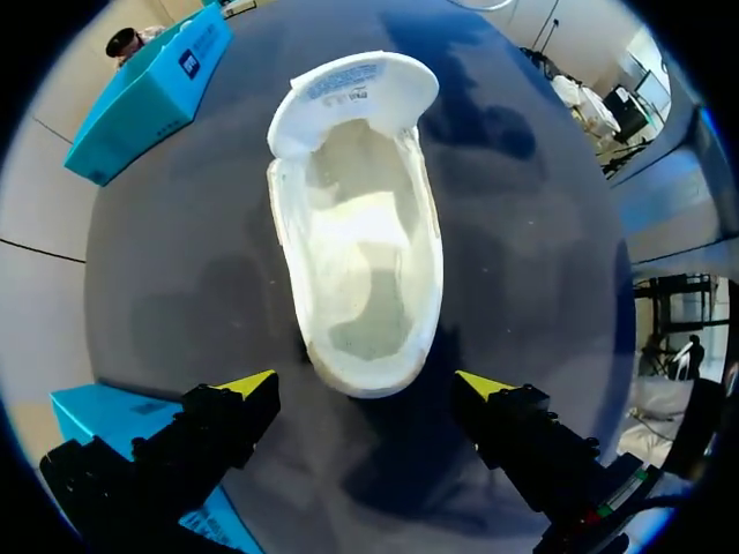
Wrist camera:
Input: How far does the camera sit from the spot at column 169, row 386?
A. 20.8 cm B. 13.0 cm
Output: A
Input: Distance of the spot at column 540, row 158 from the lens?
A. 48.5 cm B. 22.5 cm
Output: B
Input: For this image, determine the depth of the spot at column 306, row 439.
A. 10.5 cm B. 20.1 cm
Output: B
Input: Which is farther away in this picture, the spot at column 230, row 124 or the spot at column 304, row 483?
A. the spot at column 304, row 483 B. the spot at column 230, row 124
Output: B
